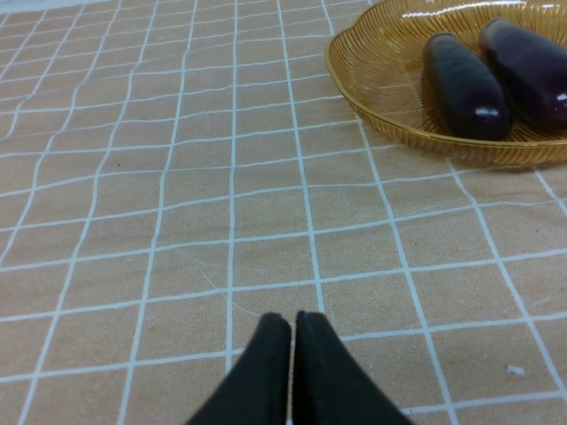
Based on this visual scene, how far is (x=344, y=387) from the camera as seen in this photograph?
83 mm

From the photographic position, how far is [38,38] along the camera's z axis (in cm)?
61.0

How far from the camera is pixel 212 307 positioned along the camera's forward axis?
286 mm

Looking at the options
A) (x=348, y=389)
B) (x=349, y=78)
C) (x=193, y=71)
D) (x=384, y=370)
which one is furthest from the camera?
(x=193, y=71)

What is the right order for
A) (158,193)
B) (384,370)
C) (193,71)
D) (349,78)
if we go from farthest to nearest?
(193,71) > (349,78) > (158,193) > (384,370)

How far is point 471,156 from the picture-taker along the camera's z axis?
334 millimetres

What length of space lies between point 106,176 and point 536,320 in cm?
29.3

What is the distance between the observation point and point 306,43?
52.2 cm

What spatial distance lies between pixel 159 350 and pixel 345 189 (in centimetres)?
15.5

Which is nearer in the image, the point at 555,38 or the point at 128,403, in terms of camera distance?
the point at 128,403

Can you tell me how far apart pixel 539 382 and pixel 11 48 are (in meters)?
0.604

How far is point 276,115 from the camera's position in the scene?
42.9cm

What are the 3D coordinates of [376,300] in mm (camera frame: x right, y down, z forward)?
(48, 46, 276)

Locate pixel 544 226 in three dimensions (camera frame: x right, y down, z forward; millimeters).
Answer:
(147, 8, 303)

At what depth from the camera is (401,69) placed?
454 mm

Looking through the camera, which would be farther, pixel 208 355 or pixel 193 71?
pixel 193 71

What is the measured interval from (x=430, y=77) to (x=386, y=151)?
6.8 cm

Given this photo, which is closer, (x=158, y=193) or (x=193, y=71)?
(x=158, y=193)

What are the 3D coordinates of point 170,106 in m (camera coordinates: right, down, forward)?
(-0.097, -0.091, 0.458)

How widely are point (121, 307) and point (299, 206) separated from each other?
0.404ft

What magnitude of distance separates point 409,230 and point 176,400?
0.159m

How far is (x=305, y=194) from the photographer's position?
34.8 cm

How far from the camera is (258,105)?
44.3 centimetres
